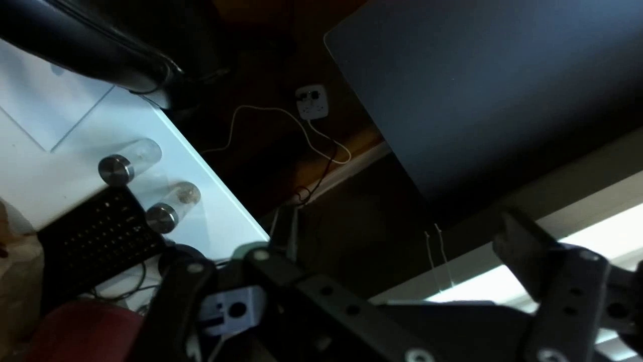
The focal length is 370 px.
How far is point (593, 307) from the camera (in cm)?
8.7
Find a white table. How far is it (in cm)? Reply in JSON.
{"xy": [221, 201], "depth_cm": 60.4}
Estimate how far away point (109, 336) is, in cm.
41.7
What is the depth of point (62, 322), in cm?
43.5
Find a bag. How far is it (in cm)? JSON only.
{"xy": [19, 281], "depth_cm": 60.9}
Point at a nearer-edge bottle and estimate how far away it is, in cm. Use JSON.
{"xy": [180, 197], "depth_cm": 56.1}
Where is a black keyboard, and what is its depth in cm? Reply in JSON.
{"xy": [100, 241], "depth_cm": 64.6}
